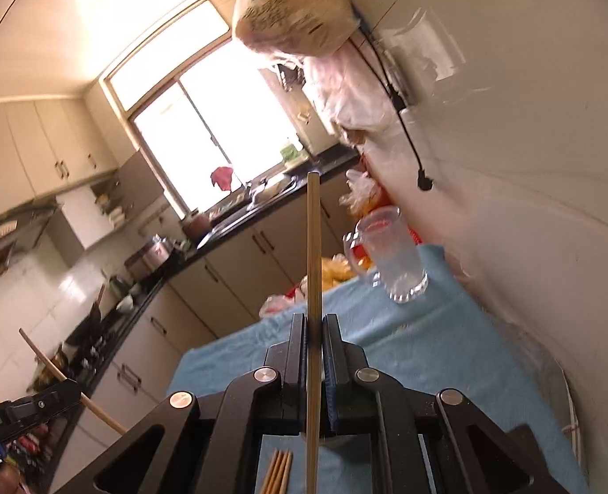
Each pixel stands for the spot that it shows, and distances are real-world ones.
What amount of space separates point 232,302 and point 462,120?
5.420 ft

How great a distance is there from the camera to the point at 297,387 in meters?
0.075

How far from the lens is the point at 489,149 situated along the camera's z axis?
0.301 meters

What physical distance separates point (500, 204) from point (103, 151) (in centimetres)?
249.5

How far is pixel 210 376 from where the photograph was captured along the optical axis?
1.811 feet

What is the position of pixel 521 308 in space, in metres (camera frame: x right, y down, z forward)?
(0.423, 0.119, 0.394)

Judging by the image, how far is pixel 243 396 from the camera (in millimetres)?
67

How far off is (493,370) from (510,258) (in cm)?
22.8

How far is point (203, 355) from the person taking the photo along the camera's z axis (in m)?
0.648

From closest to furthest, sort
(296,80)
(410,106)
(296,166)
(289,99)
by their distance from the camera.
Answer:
(410,106) < (296,80) < (289,99) < (296,166)

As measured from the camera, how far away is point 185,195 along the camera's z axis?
6.782 feet

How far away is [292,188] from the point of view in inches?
59.56

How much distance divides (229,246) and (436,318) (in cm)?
134.9

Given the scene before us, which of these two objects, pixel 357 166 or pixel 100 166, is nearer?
pixel 357 166

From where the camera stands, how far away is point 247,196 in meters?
1.797

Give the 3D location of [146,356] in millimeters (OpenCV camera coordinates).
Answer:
(-836, 571, 1175)

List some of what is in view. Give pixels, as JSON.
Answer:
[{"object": "clear glass mug", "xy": [392, 255]}]

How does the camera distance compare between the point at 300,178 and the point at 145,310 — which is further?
the point at 300,178
